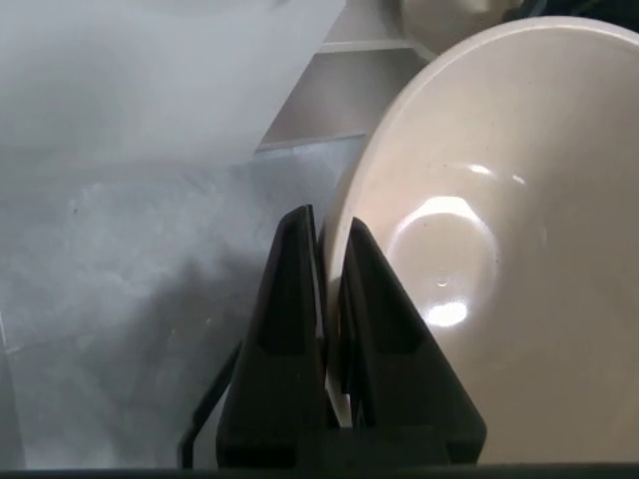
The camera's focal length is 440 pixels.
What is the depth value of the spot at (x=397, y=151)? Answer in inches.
~5.4 in.
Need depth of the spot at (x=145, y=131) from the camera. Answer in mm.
~478 mm.
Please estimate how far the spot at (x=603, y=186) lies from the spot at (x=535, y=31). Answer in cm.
~7.7 cm.
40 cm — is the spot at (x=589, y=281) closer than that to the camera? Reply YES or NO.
YES.
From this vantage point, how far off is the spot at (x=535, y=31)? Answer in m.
~0.121 m.
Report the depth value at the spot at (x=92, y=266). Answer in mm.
~714 mm.
